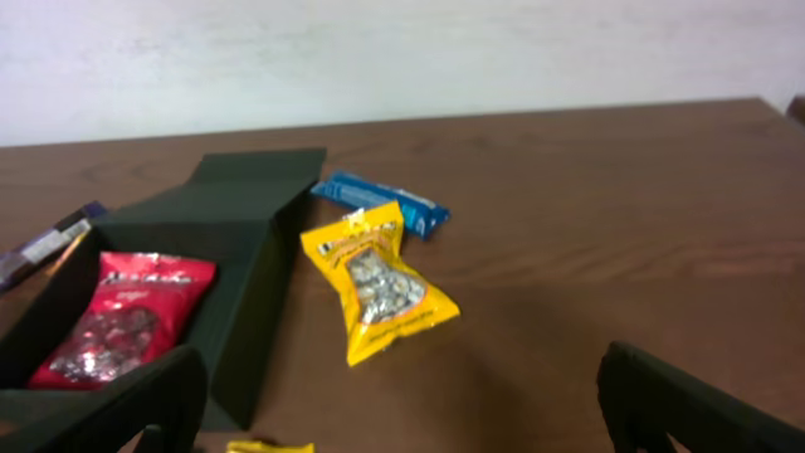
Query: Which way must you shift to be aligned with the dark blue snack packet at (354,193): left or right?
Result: Left.
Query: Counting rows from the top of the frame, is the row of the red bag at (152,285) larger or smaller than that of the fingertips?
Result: Smaller.
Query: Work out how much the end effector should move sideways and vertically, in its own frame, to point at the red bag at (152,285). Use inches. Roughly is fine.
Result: Left by 10 in; down by 6 in.
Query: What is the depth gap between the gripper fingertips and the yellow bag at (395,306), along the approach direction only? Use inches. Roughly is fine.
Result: 10 in.
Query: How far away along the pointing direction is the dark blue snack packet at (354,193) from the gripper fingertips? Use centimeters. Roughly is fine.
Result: 39 cm.
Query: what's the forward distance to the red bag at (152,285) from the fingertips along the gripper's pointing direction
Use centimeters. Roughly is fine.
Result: 28 cm.
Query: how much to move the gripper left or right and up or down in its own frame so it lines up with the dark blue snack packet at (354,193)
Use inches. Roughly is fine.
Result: Left by 2 in; down by 4 in.
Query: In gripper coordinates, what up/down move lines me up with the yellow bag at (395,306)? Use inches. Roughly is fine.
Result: Down by 6 in.
